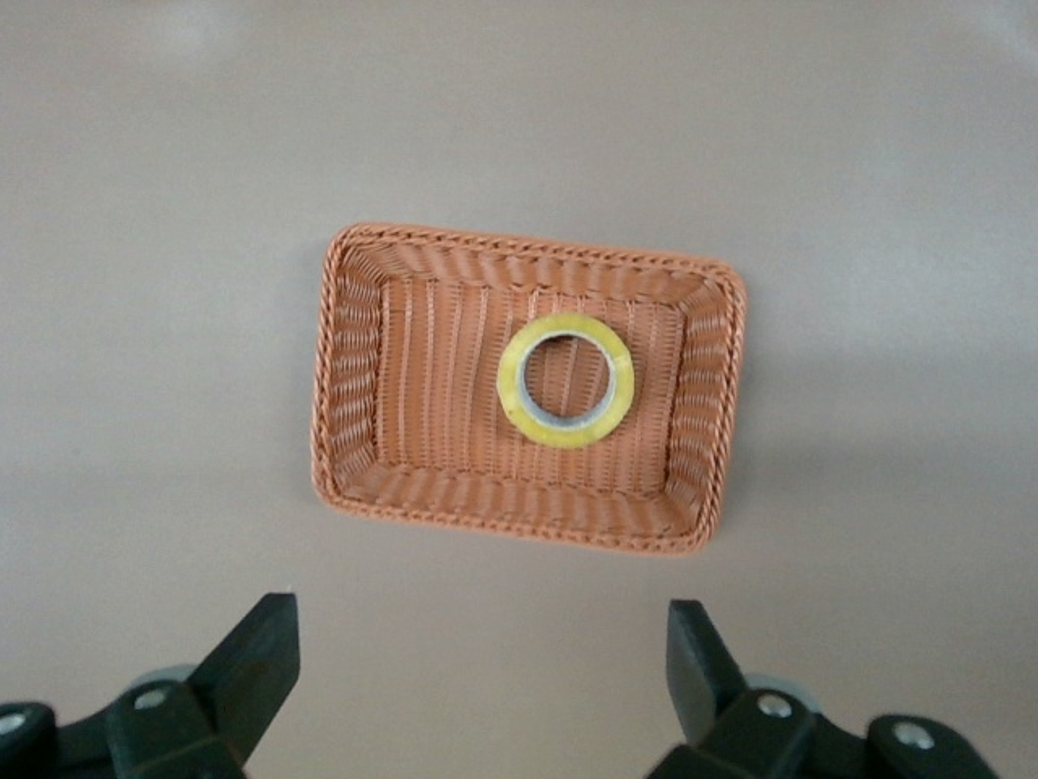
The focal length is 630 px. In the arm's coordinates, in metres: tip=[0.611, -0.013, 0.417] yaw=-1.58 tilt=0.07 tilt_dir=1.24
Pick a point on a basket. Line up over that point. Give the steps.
Basket: pixel (347, 390)
Spot straight below the gripper: (541, 438)
Gap right in the image ≈ -0.167 m
Gap up in the image ≈ 0.044 m
Image right, in the arm's axes = (cos(yaw), sin(yaw)) = (cos(-1.58), sin(-1.58)) = (-0.009, -1.000)
Image up, in the arm's axes = (-sin(yaw), cos(yaw)) = (1.000, -0.009)
Move = gap right · image right + gap up · image up = -0.167 · (-0.009, -1.000) + 0.044 · (1.000, -0.009) = (0.046, 0.167) m
Target = tip + move = (0.611, -0.013) + (0.046, 0.167) = (0.657, 0.154) m
Distance to move = √(0.046² + 0.167²) = 0.173 m
Already lined up (within 0.02 m)? 0.173 ≥ 0.02, so no
